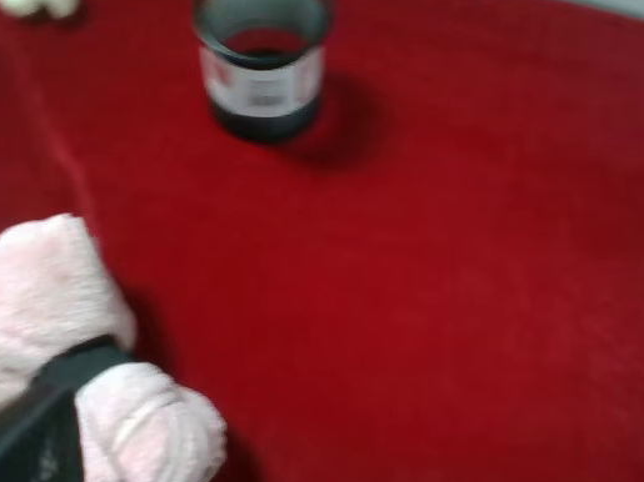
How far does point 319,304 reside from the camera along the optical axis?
50.3 cm

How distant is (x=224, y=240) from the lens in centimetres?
51.9

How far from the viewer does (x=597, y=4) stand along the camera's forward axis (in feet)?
2.108

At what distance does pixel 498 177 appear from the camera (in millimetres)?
553

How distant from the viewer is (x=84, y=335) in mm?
414

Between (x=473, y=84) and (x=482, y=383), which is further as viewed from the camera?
(x=473, y=84)

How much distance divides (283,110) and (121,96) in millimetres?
124

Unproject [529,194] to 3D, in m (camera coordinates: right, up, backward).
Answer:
(0.151, 0.034, -0.548)

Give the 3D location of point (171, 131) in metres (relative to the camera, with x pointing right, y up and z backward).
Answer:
(-0.107, 0.079, -0.552)

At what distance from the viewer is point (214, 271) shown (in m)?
0.508

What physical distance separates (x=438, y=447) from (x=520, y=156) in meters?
0.226

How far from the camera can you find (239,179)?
1.770 feet

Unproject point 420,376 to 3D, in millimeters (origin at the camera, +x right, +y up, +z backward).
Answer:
(63, -87, -485)

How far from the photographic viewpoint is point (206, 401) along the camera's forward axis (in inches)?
18.53

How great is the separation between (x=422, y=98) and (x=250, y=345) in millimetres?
232

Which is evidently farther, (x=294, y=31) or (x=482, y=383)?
(x=294, y=31)

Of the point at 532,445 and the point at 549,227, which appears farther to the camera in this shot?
the point at 549,227

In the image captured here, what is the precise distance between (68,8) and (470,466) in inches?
17.19

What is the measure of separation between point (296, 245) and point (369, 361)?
0.309 feet

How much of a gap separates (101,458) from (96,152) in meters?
0.241

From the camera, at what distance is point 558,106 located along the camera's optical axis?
1.914ft
